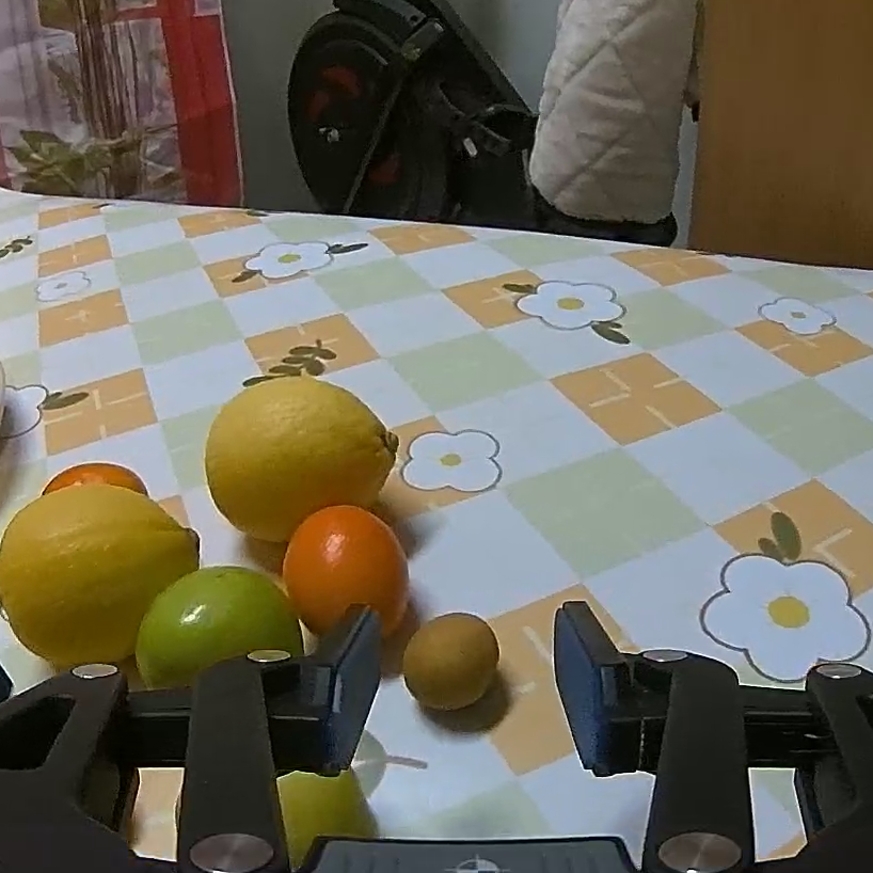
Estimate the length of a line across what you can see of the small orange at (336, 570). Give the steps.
Actual span ≈ 3.7 cm
Endpoints: (282, 571), (407, 569)
Apparent span = √((407 − 282)² + (571 − 569)²) = 125 px
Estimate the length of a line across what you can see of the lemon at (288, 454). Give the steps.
Actual span ≈ 6.1 cm
Endpoints: (210, 489), (376, 416)
Apparent span = √((376 − 210)² + (489 − 416)²) = 181 px
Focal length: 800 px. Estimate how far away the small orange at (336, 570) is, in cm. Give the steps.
Distance from the camera = focal length × actual span ÷ apparent span = 800 × 3.7 ÷ 125 = 23.7 cm
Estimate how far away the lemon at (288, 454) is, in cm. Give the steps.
Distance from the camera = focal length × actual span ÷ apparent span = 800 × 6.1 ÷ 181 = 27.0 cm
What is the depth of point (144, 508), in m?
0.229
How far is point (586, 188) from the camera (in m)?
0.814
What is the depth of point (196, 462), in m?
0.320
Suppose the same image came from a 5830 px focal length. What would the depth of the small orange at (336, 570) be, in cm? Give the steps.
Distance from the camera = focal length × actual span ÷ apparent span = 5830 × 3.7 ÷ 125 = 172.6 cm
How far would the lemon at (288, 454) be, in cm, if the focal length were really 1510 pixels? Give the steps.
Distance from the camera = focal length × actual span ÷ apparent span = 1510 × 6.1 ÷ 181 = 50.9 cm
